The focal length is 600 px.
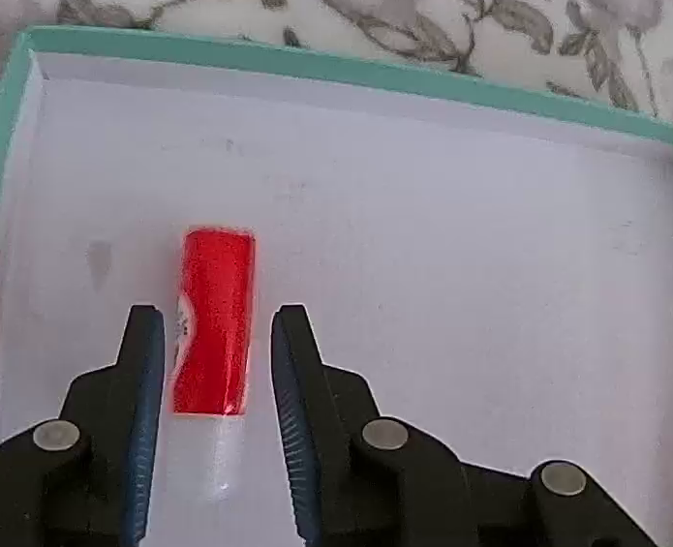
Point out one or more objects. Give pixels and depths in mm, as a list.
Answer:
- red-and-white glue stick (211, 330): 147 mm

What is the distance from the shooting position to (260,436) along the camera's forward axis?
178 millimetres

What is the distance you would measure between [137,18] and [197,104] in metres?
0.036

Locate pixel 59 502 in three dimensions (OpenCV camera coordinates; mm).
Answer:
(-35, 33, 71)

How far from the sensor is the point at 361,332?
0.632 ft

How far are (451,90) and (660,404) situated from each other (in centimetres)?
16.5

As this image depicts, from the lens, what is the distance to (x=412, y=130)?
0.209 m

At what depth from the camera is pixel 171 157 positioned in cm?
18.1

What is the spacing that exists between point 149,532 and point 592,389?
16.8 centimetres

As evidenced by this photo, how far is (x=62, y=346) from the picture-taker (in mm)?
163

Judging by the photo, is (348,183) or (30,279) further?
(348,183)

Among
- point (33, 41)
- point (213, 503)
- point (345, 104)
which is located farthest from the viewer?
point (345, 104)

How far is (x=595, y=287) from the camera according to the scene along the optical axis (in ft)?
0.742

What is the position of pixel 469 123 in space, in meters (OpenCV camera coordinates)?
(0.050, -0.053, 0.213)

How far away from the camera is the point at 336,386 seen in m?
0.097

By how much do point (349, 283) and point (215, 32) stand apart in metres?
0.097

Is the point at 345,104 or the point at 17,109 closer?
the point at 17,109

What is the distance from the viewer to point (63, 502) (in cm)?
7.1
